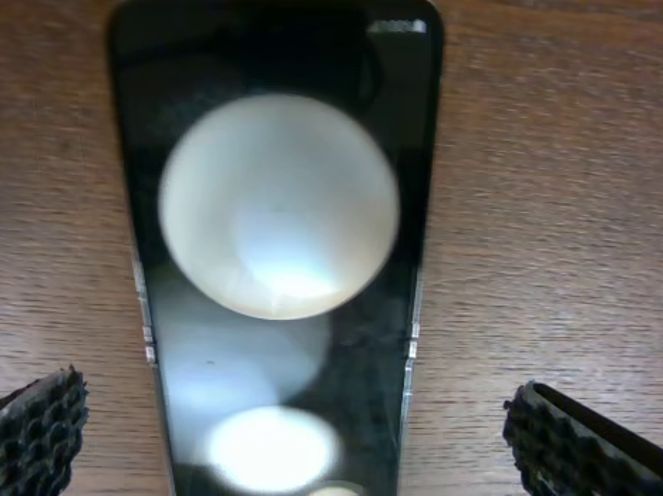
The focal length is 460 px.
lateral gap from the fingertips to the phone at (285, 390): 0.6 centimetres to the left
the phone distance along gripper axis: 2.8 centimetres
